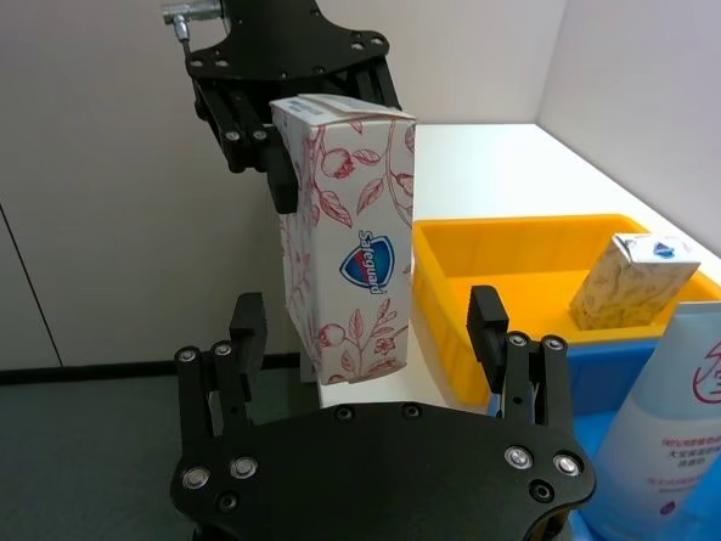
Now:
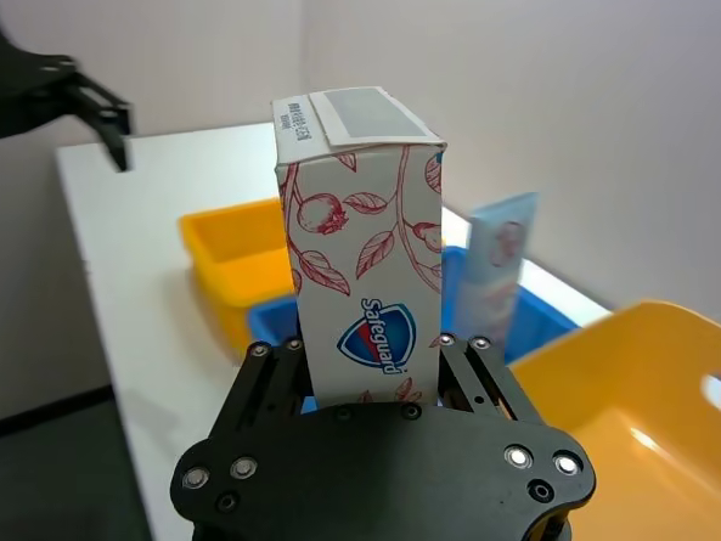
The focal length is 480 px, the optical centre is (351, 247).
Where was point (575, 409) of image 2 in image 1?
out of view
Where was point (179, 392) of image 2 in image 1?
hidden
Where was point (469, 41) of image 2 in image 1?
out of view
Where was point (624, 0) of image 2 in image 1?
out of view
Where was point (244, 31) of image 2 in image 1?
[498, 22]
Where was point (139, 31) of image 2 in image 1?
[390, 19]
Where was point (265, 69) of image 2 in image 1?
[512, 65]
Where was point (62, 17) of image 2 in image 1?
[324, 5]
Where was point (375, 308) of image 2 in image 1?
moved
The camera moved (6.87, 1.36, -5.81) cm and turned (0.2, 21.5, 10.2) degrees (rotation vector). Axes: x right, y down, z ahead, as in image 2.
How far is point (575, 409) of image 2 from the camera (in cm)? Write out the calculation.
Match in image 1: out of view, so can't triangulate
Depth ≈ 35.0 cm
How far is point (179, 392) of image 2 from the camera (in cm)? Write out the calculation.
Match in image 1: hidden, so can't triangulate
Depth ≈ 41.1 cm
